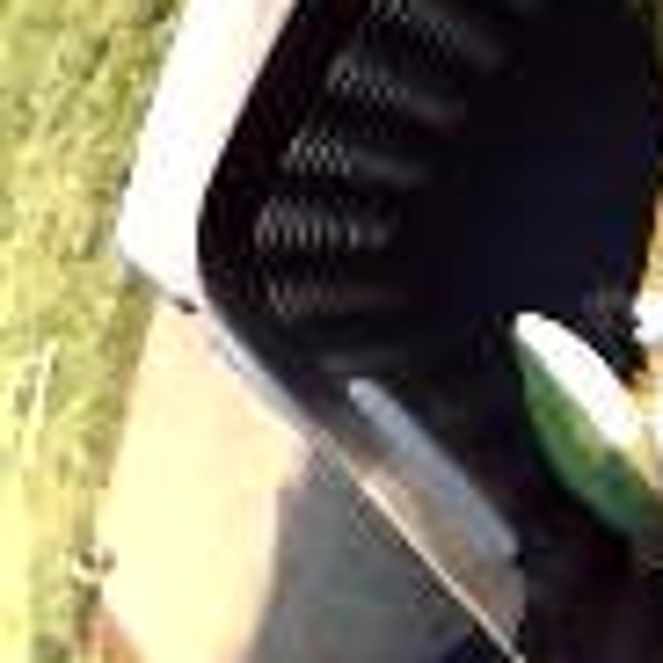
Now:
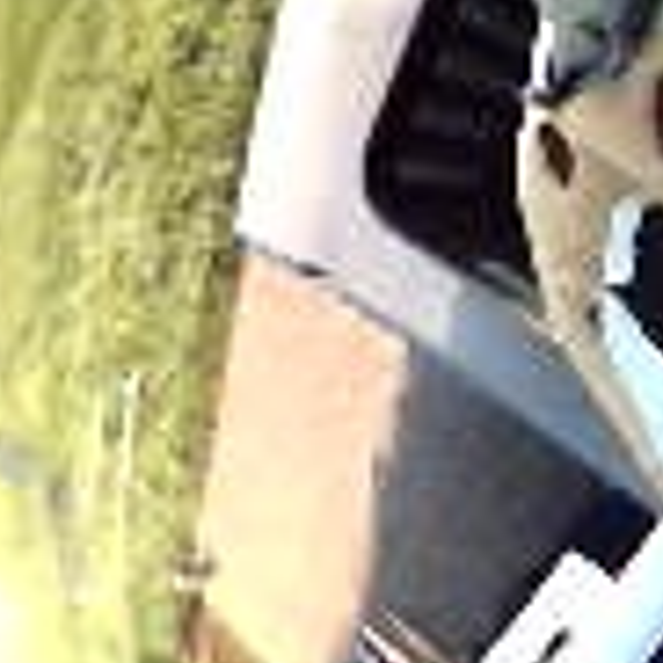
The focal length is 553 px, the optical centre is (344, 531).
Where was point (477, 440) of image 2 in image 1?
hidden
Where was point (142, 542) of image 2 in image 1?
[45, 524]
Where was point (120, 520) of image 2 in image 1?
[25, 497]
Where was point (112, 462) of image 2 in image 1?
[21, 435]
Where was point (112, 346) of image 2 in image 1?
[34, 312]
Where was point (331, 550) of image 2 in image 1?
[229, 569]
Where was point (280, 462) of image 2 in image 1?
[186, 469]
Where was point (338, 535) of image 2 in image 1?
[238, 556]
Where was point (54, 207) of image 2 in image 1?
out of view
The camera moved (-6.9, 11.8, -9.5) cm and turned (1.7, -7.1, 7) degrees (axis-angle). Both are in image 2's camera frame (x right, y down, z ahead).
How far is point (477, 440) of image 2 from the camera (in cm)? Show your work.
Same point in image 1: hidden, so can't triangulate
Depth by eye ≈ 112.1 cm
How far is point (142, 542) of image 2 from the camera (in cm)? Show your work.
Same point in image 1: (45, 524)
Lens distortion: too large to triangulate
Depth by eye ≈ 238.3 cm
